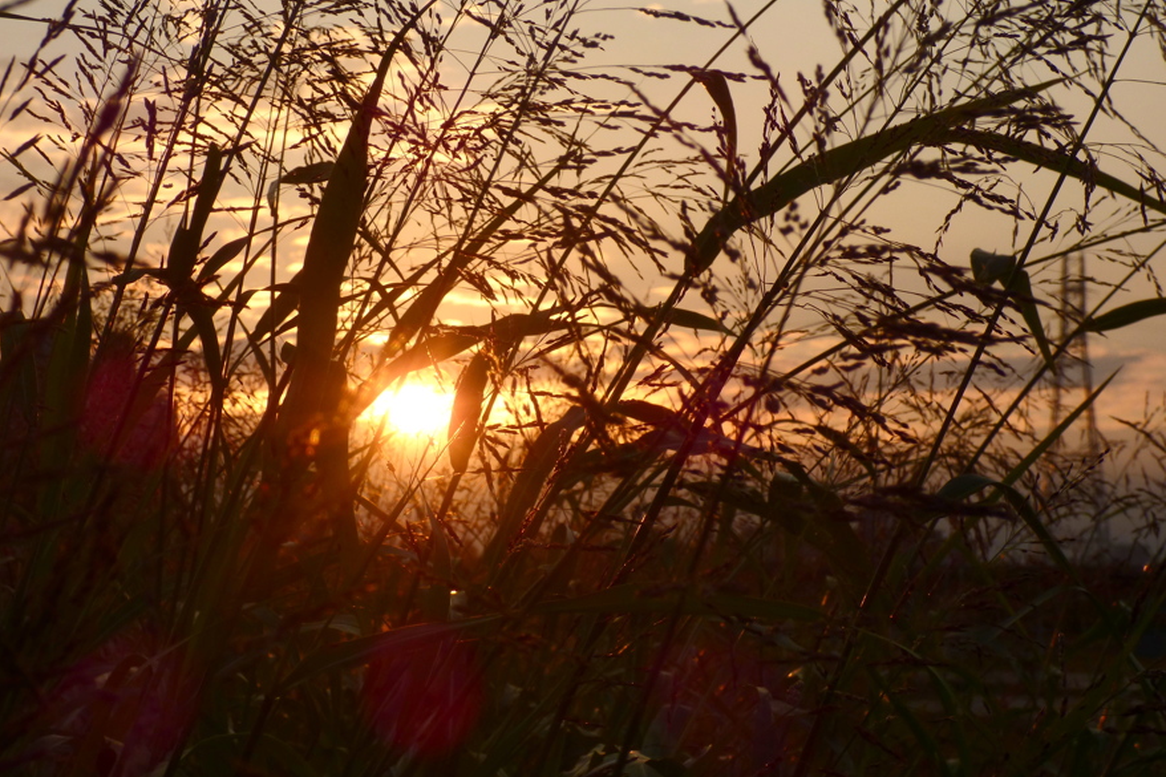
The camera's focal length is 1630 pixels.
What's the camera's distance to the curved grass leaf near column 845, row 168?
A: 479.1cm
B: 217.8cm
C: 99.0cm
C
will need to grip the curved grass leaf near column 845, row 168, how wide is it
A: 0.5cm
B: 1.0cm
C: 2.1cm
C
